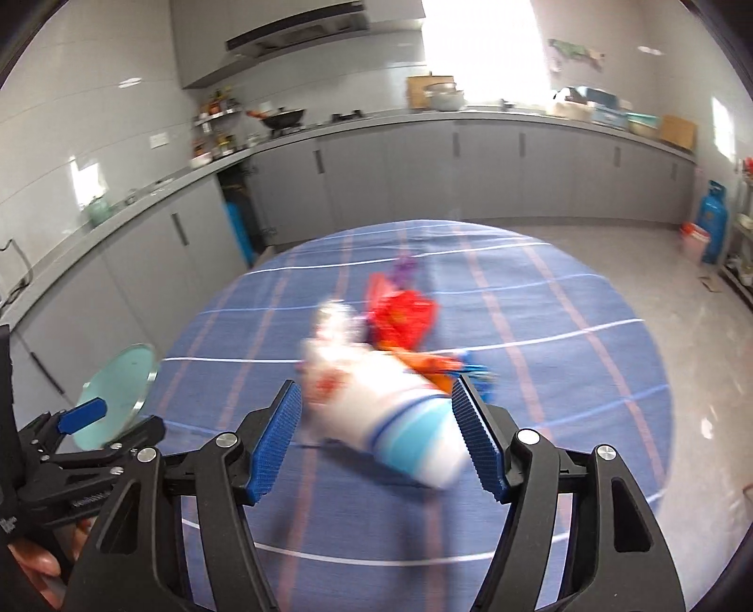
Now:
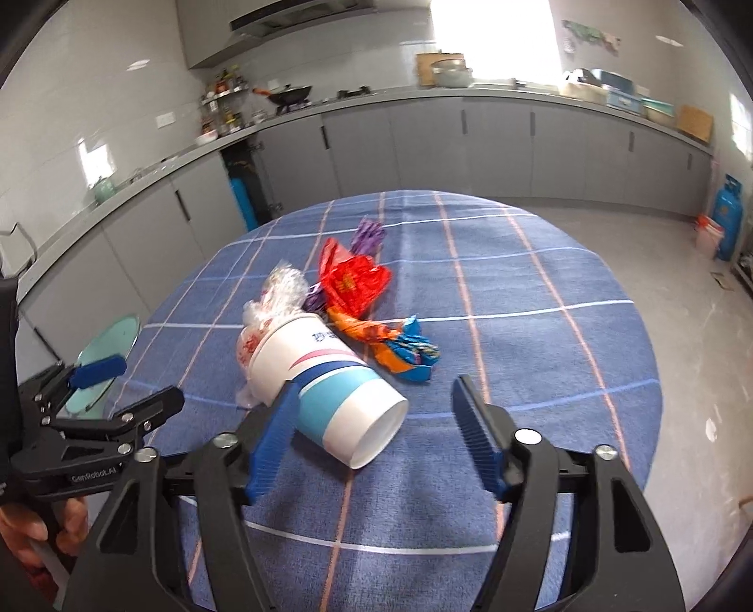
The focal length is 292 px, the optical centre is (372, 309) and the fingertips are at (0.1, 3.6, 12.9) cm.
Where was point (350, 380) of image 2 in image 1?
[438, 412]
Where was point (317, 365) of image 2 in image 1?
[407, 401]
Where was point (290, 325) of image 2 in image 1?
[368, 363]
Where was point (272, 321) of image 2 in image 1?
[343, 359]
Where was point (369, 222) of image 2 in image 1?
[404, 256]
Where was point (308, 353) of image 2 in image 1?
[396, 390]
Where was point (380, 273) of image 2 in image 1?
[430, 307]
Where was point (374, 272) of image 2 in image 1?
[425, 306]
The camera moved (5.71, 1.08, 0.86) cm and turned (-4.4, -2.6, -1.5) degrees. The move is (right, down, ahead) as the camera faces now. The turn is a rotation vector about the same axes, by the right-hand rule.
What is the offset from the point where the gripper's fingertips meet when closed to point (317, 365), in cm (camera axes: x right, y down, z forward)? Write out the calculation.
Match in image 1: (407, 401)
Lens distortion: small
Corrected for the turn = (407, 401) rotated by (4.4, 2.6, 1.5) degrees = (418, 378)
Parallax in x = 418 - 317 = 101 px
Pixels from centre = 418 - 372 = 46 px
Depth = (focal length * move right - pixels from centre * move ahead) / parallax = (292 * 5.71 - 46 * 0.86) / 101 = (1667.32 - 39.56) / 101 = 1627.76 / 101 = 16.1 cm
Right of the camera = (x - centre x) * depth / focal length = (317 - 372) * 16.1 / 292 = -3.0 cm
Down from the camera = (y - centre y) * depth / focal length = (365 - 309) * 16.1 / 292 = 3.1 cm
From the fingertips = (right, down, depth) - fingertips = (-3.0, 3.1, 16.1) - (0.1, 3.6, 12.9) = (-3.1, -0.5, 3.2) cm
Between the fingers? no
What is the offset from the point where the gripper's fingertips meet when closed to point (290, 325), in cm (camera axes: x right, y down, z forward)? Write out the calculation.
Match in image 1: (368, 363)
Lens distortion: small
Corrected for the turn = (368, 363) rotated by (4.4, 2.6, 1.5) degrees = (380, 340)
Parallax in x = 380 - 290 = 90 px
Pixels from centre = 380 - 372 = 8 px
Depth = (focal length * move right - pixels from centre * move ahead) / parallax = (292 * 5.71 - 8 * 0.86) / 90 = (1667.32 - 6.88) / 90 = 1660.44 / 90 = 18.4 cm
Right of the camera ≈ -5.3 cm
Down from the camera ≈ 1.1 cm
From the fingertips = (right, down, depth) - fingertips = (-5.3, 1.1, 18.4) - (0.1, 3.6, 12.9) = (-5.4, -2.5, 5.5) cm
Between the fingers? no
